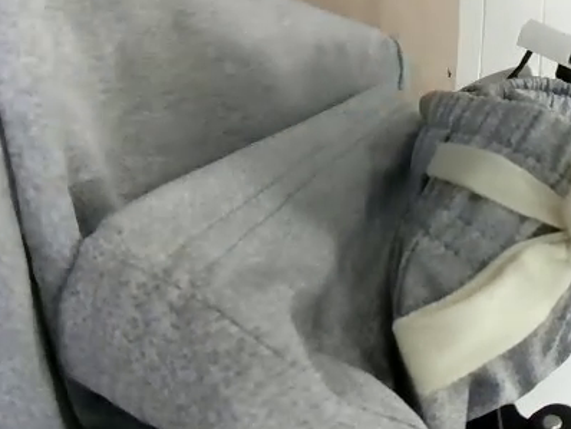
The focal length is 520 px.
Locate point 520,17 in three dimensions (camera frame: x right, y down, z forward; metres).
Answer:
(0.684, -0.576, 1.341)

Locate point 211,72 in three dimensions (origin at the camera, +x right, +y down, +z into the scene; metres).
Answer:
(-0.024, -0.044, 0.159)

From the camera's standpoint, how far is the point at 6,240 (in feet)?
0.308

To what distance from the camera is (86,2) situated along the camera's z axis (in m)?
0.112

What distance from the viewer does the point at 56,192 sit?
0.105m

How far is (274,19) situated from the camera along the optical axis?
181 millimetres

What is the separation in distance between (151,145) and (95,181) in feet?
0.087

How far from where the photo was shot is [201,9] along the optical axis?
14.7 centimetres

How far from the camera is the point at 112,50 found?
0.407 feet

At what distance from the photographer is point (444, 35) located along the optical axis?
559 millimetres

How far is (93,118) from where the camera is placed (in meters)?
0.122

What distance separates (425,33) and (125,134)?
1.329 feet

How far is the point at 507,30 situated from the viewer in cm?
137.4

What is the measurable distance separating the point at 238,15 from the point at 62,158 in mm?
83

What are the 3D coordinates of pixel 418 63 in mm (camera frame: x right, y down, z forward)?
(120, -137, 448)

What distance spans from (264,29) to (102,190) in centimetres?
8.7
